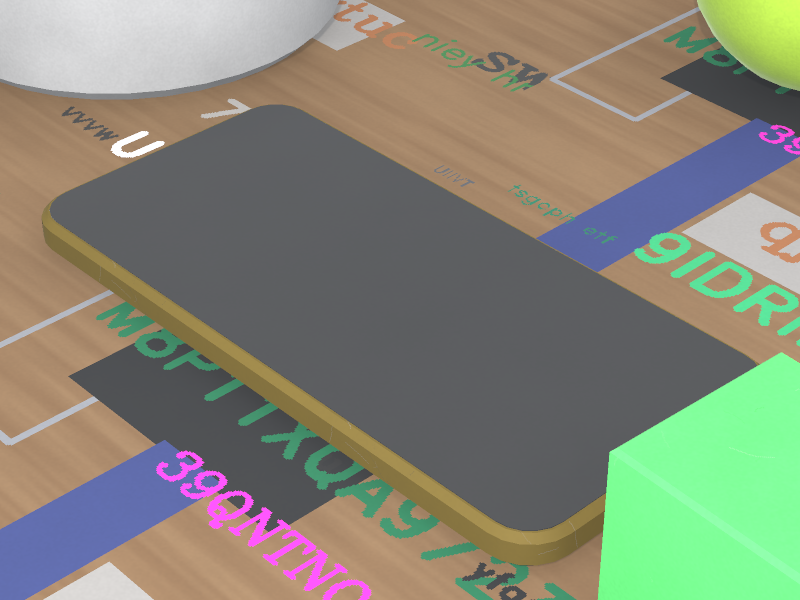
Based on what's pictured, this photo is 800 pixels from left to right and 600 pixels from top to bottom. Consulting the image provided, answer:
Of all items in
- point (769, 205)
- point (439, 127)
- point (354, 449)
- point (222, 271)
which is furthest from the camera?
point (439, 127)

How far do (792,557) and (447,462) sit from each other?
0.284 feet

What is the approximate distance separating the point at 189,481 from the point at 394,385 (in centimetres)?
4.4

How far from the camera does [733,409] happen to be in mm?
322

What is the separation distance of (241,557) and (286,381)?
4.3cm

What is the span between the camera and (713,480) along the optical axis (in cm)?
30.7

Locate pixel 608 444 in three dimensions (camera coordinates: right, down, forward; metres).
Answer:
(0.039, 0.027, 0.367)

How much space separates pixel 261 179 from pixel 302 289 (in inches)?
1.78

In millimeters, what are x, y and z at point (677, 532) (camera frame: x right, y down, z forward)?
(44, 37, 308)

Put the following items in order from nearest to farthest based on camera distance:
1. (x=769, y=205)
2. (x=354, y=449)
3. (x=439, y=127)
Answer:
(x=354, y=449)
(x=769, y=205)
(x=439, y=127)

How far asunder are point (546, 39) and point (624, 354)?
0.495 feet

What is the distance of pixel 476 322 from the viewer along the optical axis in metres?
0.399

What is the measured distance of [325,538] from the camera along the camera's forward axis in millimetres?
358

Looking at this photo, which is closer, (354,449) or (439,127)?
(354,449)

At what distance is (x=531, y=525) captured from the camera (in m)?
0.348

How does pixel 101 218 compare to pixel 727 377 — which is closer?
pixel 727 377

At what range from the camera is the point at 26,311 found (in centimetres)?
41.6

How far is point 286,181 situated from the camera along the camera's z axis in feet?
1.454

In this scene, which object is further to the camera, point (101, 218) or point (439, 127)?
point (439, 127)

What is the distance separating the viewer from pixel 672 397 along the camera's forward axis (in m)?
0.378

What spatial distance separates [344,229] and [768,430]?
137 millimetres

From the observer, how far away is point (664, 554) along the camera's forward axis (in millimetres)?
313

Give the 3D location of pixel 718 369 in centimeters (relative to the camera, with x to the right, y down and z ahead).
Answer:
(6.3, 1.4, 38.6)
